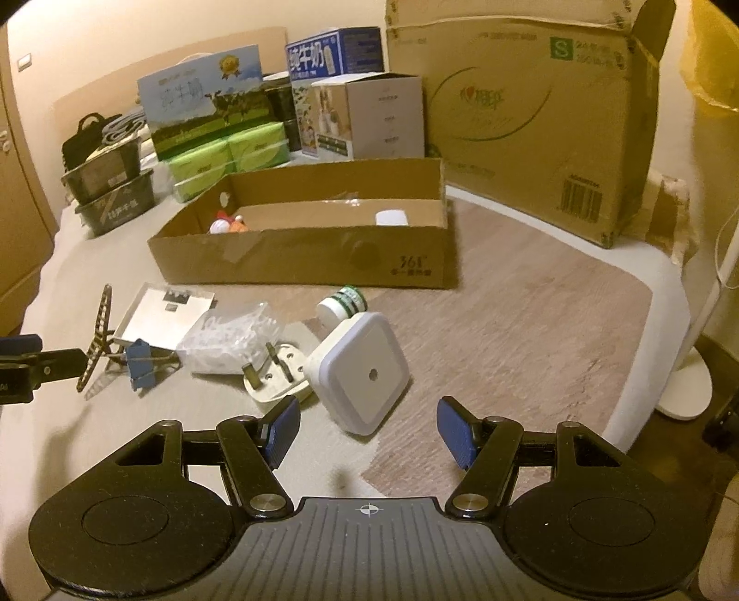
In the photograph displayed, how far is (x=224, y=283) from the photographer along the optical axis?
1.170 feet

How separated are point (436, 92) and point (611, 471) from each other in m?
0.52

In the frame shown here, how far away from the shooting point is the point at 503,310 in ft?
0.95

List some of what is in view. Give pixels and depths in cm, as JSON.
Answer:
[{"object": "white square adapter", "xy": [365, 370], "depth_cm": 20.6}]

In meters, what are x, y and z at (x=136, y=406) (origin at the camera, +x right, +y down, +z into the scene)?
(-0.204, 0.075, 0.243)

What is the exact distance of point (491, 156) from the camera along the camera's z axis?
0.42 metres

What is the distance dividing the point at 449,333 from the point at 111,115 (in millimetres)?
1797

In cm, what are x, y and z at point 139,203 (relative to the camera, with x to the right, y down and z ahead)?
(-49.8, -24.9, 59.1)

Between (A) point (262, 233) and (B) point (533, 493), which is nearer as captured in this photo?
(B) point (533, 493)

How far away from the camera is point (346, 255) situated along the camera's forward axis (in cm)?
30.9

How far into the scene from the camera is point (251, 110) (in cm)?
62.3

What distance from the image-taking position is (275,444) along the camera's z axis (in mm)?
96

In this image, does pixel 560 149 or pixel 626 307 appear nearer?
pixel 626 307

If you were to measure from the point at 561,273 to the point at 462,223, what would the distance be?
0.480 ft

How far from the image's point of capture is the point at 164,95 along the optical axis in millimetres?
488

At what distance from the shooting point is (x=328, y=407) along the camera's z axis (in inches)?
7.82

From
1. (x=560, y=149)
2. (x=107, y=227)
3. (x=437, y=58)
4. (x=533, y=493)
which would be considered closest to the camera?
(x=533, y=493)

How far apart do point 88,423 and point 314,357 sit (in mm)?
241
